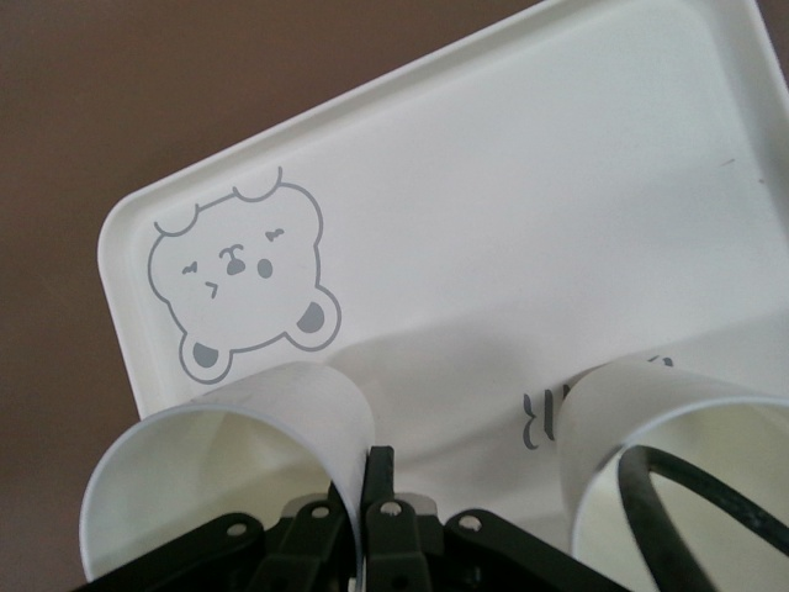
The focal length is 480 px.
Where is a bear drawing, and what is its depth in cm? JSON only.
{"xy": [241, 284], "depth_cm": 23.9}
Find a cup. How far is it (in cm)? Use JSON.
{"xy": [285, 421], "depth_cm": 12.0}
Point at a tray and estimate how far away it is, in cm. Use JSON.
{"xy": [555, 185], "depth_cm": 19.8}
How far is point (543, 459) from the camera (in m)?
0.202
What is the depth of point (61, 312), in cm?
27.2
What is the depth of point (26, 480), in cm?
28.2
